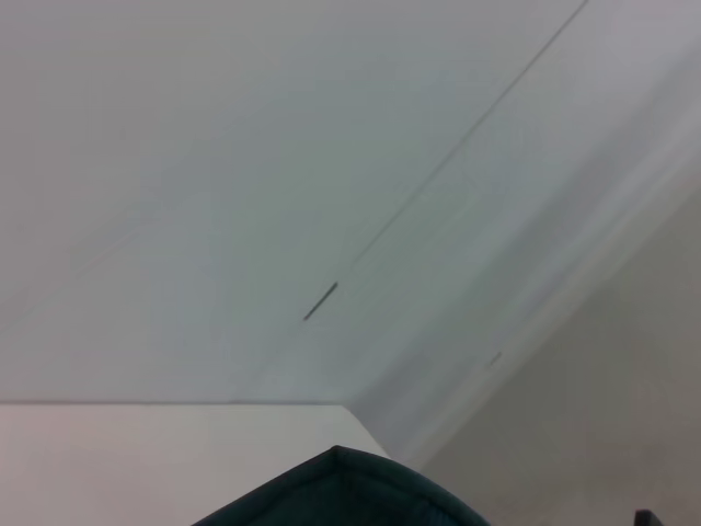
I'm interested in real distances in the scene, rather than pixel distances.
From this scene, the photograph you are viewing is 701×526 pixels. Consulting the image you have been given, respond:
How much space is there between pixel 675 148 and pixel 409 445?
27.16 inches

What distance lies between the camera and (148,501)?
0.41 m

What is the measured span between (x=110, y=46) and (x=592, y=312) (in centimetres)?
141.2

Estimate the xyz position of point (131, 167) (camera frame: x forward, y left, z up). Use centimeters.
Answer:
(32.4, 10.2, 4.8)

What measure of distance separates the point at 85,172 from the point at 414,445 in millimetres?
1116

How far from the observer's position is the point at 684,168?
116.6 centimetres

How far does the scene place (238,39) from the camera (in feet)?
1.03

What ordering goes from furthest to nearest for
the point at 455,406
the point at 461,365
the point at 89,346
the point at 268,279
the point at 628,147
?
1. the point at 455,406
2. the point at 461,365
3. the point at 628,147
4. the point at 268,279
5. the point at 89,346

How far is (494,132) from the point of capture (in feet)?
1.84

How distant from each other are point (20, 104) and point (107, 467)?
237 millimetres

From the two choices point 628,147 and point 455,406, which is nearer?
point 628,147

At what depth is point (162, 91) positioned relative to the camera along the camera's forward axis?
0.999 ft

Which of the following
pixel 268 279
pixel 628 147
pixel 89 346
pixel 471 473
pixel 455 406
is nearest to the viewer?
pixel 89 346

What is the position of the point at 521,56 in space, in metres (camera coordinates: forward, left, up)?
(0.504, -0.134, 0.158)

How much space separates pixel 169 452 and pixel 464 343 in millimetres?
621

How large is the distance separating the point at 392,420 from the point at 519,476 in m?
0.62

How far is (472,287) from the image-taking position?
0.83 m

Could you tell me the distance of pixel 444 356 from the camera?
975 mm

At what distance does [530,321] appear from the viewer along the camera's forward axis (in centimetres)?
122.4

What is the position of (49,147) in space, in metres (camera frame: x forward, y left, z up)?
(0.286, 0.124, 0.050)

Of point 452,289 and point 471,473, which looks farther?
point 471,473

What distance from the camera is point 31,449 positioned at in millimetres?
373
